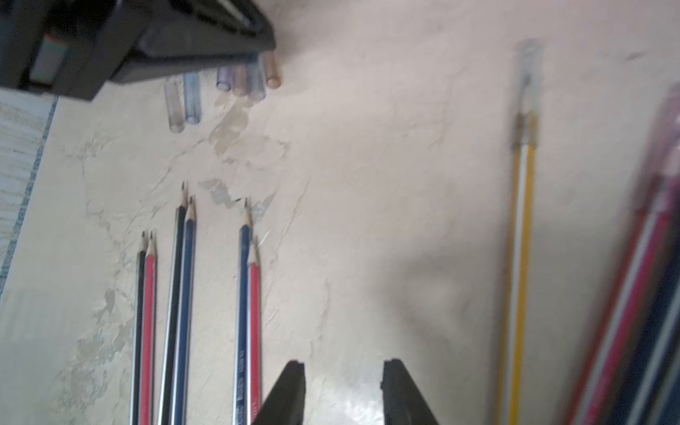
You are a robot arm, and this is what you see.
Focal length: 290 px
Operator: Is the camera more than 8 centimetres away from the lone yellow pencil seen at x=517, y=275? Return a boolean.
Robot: true
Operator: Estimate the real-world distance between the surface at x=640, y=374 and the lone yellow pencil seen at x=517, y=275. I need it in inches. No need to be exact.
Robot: around 2 inches
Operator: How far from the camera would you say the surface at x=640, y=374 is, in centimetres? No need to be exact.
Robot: around 9 centimetres
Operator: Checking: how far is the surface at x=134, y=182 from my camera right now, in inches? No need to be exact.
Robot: around 10 inches
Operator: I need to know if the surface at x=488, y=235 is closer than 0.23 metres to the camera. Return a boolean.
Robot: true
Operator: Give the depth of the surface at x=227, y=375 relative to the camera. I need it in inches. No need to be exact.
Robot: around 7 inches
